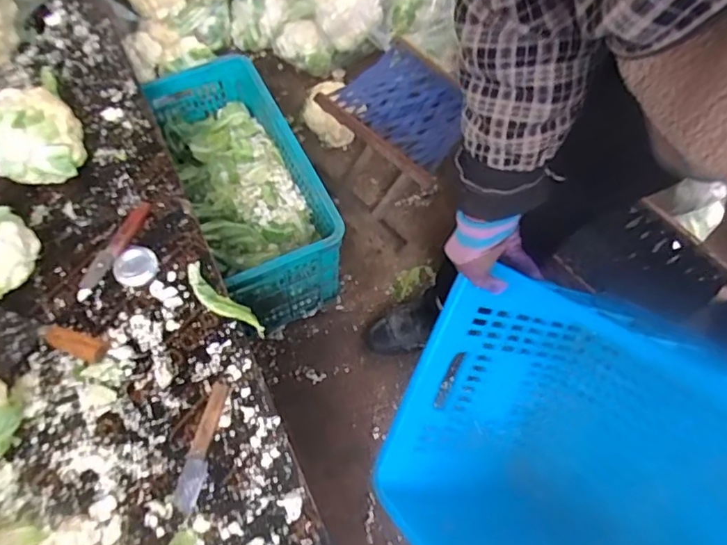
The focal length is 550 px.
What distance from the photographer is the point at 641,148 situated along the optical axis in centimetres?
72.9

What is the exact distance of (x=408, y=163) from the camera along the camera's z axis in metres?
1.121

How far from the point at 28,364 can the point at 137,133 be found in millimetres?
469

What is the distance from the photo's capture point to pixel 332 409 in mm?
1158

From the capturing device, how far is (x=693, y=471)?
77.6 cm

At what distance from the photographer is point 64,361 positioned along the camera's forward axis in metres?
0.799

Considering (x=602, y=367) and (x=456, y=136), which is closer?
(x=602, y=367)

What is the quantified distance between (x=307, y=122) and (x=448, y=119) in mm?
409

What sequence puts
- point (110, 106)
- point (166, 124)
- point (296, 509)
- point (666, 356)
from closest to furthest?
1. point (296, 509)
2. point (666, 356)
3. point (110, 106)
4. point (166, 124)

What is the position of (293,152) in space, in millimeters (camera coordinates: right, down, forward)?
(-153, -263, 1210)

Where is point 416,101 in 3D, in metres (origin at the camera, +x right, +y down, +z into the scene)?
(0.112, -0.364, 1.186)

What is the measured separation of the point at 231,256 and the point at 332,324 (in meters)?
0.277

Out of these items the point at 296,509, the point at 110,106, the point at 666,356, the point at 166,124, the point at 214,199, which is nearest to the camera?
the point at 296,509

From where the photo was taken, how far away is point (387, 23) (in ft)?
4.734

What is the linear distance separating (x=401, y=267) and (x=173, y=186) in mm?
566

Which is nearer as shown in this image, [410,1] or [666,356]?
[666,356]

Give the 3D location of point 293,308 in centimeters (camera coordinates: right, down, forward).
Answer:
(-15.1, 7.7, 119.5)

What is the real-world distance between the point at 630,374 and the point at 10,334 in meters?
0.925

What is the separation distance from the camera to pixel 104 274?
864 mm

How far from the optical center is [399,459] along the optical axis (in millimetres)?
759

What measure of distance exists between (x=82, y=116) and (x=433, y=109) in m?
0.707

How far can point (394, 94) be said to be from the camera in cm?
118.4

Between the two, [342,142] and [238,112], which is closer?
[238,112]
